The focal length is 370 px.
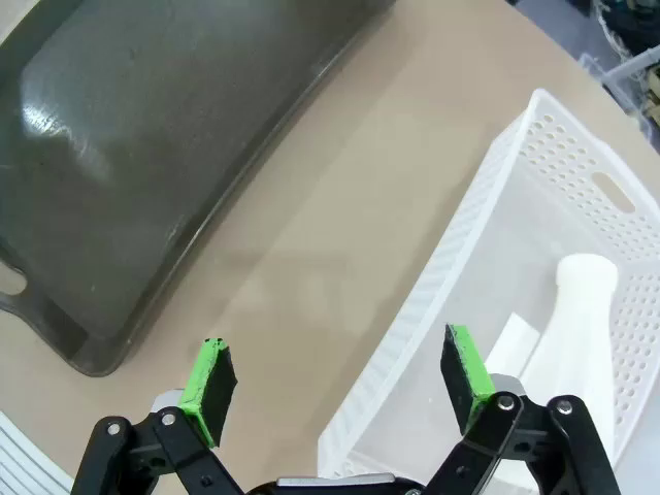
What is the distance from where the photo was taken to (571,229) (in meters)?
0.283

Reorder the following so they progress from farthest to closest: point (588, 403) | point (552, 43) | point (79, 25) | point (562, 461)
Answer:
point (552, 43) → point (79, 25) → point (588, 403) → point (562, 461)

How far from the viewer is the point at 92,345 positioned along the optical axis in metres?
0.214

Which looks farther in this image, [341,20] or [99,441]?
[341,20]

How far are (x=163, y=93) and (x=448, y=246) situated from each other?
9.01 inches

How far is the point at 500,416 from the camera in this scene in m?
0.086

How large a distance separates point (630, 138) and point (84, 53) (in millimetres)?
554

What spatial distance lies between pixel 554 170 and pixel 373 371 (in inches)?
8.37

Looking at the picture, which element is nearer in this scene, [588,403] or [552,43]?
[588,403]

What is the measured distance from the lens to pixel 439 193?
26.8 centimetres

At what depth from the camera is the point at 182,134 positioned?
0.240 metres

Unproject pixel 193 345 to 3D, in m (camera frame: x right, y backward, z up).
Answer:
(-0.092, -0.235, -0.060)

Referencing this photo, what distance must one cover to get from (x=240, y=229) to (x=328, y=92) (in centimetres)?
12.1

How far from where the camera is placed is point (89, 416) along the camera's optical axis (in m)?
0.219

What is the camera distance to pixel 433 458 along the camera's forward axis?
25.3 centimetres

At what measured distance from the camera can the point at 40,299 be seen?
0.696 feet

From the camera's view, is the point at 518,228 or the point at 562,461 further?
the point at 518,228

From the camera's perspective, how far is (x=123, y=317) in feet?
0.740

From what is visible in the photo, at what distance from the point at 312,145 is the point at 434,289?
0.433ft

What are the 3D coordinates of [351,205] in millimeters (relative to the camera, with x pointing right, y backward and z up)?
(14, -258, 35)

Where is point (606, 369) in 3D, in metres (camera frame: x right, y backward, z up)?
(0.203, -0.213, -0.083)

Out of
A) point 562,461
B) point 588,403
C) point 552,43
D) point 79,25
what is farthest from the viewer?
point 552,43

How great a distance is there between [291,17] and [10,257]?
11.56 inches
